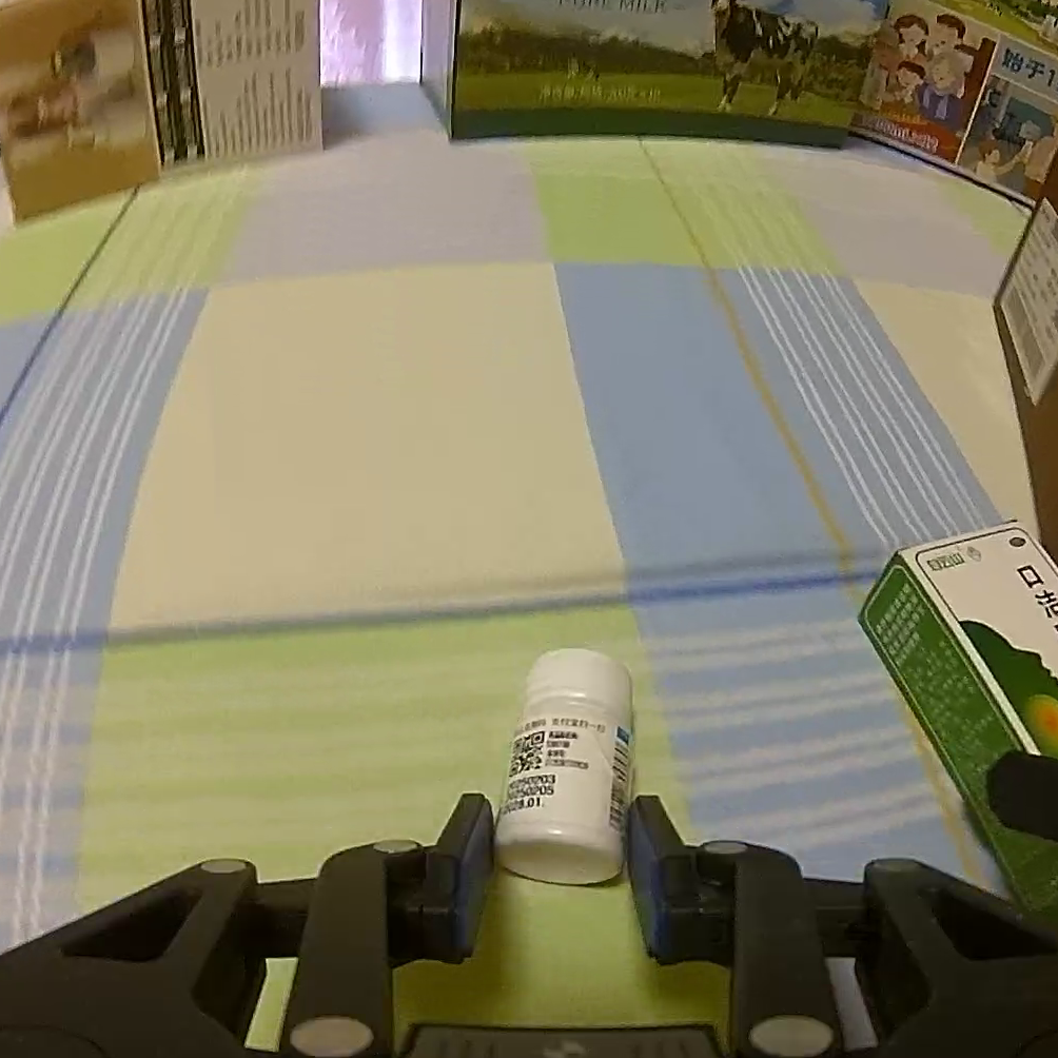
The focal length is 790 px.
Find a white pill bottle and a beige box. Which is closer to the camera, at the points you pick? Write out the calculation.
White pill bottle: at (570, 758), depth ≈ 15.3 cm
Beige box: at (124, 73), depth ≈ 27.6 cm
Compare the depths: 15.3 < 27.6
Closer to the camera: white pill bottle
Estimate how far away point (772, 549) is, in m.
0.23
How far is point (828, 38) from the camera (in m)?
0.37
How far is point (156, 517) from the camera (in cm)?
21.3
